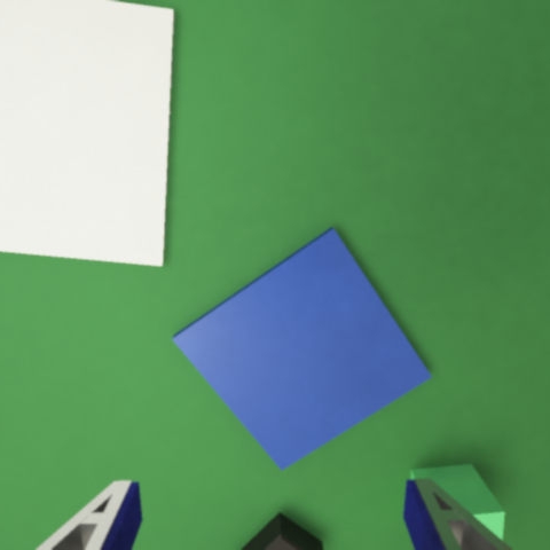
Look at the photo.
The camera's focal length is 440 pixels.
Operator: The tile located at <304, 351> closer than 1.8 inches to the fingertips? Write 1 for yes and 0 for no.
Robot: 0
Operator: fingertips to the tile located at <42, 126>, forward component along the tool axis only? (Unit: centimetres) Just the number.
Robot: 9
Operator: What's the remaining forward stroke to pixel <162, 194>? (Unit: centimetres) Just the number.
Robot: 9
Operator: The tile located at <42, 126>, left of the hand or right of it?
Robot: left
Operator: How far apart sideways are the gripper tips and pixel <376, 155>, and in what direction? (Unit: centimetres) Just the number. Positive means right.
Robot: 5
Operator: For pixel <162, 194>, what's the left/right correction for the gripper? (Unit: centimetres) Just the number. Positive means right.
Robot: -5
